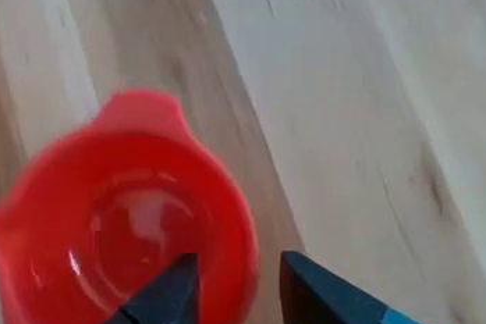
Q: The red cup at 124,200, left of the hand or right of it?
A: left
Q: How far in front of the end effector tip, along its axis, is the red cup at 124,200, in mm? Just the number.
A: 20
